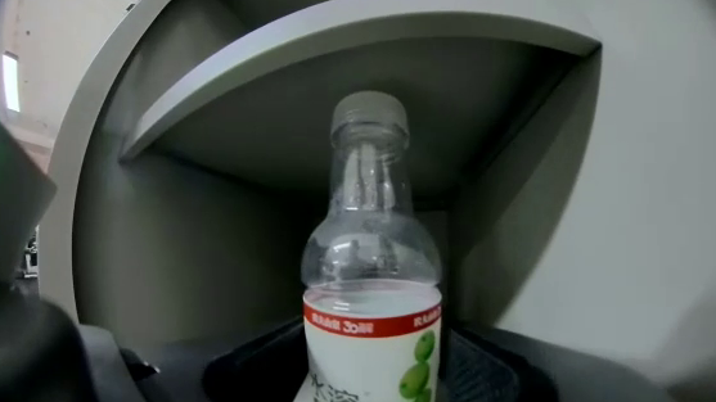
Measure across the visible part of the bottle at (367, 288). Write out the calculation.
Physical size: about 5.2 cm
Endpoints: (307, 288), (437, 288)
Size in the image = 437 - 307 = 130 px
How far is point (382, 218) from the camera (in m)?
0.075
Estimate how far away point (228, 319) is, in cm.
18.3
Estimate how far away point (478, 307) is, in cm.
17.7
